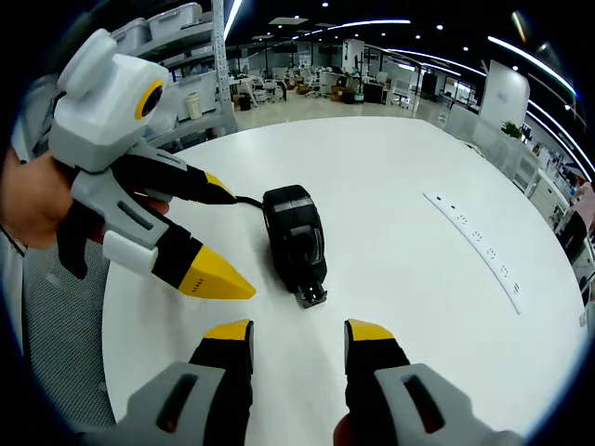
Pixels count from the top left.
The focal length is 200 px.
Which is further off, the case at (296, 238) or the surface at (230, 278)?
the case at (296, 238)
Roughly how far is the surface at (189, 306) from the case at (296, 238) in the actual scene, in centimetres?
roughly 14.8 cm
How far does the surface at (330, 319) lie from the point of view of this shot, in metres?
roughly 0.180 m
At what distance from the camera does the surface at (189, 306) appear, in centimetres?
roughly 18.4 cm
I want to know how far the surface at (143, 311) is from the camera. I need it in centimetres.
roughly 17.1 cm
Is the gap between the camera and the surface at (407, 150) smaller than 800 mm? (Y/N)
Y
